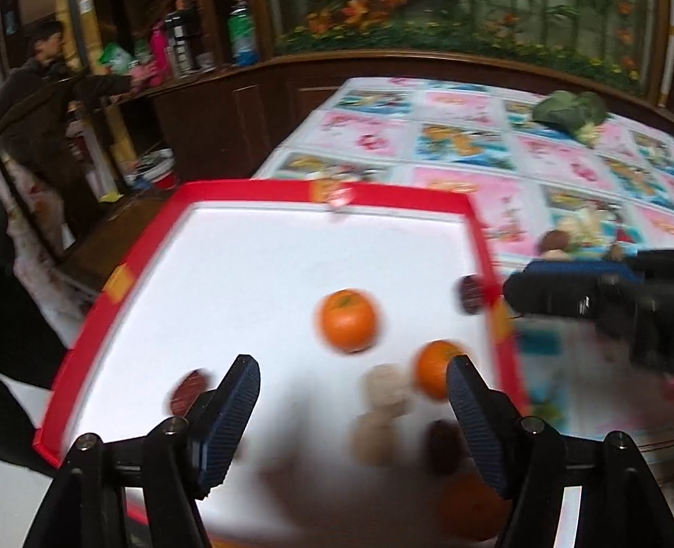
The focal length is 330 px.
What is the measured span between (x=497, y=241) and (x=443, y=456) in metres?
0.186

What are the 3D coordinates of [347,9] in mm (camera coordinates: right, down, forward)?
(29, -1072, 1014)

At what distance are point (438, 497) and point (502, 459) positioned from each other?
86mm

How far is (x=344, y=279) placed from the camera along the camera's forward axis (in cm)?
22.4

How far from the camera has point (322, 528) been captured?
0.384ft

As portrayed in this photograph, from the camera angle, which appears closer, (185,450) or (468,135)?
(185,450)

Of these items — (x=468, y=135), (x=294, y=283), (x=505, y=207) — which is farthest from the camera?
(x=468, y=135)

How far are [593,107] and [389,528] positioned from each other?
2.017ft

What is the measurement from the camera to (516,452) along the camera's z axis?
0.204ft

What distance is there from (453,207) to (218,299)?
0.198m

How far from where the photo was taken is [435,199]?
0.258 meters

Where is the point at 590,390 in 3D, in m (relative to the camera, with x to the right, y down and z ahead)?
(0.156, 0.073, 0.149)

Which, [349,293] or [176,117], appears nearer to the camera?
[349,293]

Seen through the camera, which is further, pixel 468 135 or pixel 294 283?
pixel 468 135

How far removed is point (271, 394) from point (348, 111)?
44.1 cm

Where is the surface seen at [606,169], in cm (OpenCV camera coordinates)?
(38.0, -14.9, 33.0)

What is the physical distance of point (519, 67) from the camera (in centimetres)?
93.9

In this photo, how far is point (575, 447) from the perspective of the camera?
6.0cm

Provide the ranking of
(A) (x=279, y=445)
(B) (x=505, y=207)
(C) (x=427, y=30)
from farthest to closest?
(C) (x=427, y=30) > (B) (x=505, y=207) > (A) (x=279, y=445)

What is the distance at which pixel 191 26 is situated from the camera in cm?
121.4

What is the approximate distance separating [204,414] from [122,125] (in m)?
2.092

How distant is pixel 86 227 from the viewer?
82.4cm

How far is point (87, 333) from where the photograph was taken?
0.168 metres
